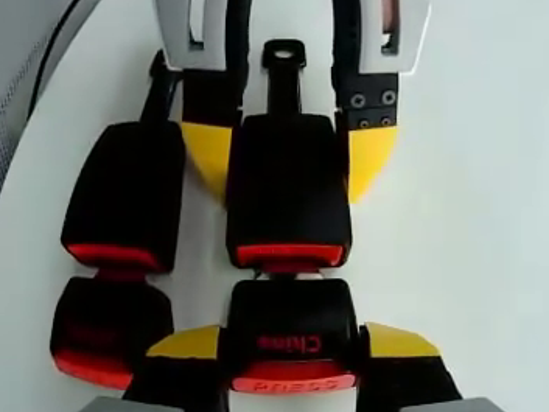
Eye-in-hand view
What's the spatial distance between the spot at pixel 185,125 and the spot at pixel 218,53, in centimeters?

about 3.2 cm

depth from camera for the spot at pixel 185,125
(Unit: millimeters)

about 121 mm

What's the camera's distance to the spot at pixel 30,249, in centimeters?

about 14.6 cm

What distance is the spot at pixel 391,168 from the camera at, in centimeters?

about 17.1 cm

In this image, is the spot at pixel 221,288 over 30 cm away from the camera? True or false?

false

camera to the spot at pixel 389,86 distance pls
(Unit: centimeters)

about 11.1 cm

